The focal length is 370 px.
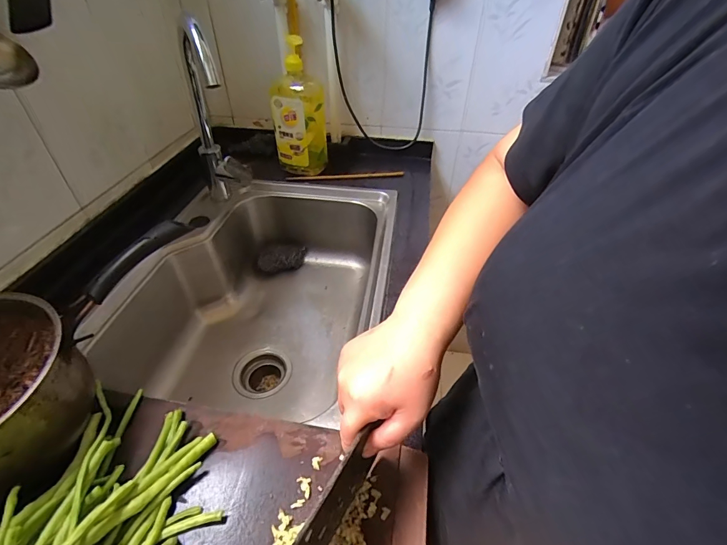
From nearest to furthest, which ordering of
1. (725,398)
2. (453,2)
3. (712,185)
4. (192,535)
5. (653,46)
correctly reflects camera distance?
(725,398)
(712,185)
(653,46)
(192,535)
(453,2)

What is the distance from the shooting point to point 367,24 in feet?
2.565

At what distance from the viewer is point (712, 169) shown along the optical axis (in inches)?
5.81

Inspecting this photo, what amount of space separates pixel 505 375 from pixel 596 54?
0.214 metres

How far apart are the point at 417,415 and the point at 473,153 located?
833 mm

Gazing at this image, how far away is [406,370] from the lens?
27.7 centimetres

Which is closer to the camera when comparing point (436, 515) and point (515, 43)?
point (436, 515)

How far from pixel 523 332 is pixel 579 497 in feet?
0.240

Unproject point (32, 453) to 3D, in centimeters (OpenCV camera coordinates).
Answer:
(-28.7, 15.7, 32.2)

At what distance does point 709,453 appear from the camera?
122mm

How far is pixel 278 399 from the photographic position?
0.656 metres

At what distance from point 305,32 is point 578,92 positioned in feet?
2.313

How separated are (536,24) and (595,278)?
0.814m

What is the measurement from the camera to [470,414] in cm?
31.4

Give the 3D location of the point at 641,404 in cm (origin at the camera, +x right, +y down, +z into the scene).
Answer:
(10.7, 5.1, 14.2)

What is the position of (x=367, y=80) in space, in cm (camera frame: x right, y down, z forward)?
(1.0, -44.3, 85.5)

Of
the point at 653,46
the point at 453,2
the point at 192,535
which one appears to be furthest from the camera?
the point at 453,2

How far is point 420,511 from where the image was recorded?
1.105 feet

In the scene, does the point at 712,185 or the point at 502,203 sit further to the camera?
the point at 502,203

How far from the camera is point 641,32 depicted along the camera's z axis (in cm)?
20.1

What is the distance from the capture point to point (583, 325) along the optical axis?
0.168 meters

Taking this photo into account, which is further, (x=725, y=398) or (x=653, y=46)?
(x=653, y=46)

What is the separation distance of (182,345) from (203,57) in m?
0.506
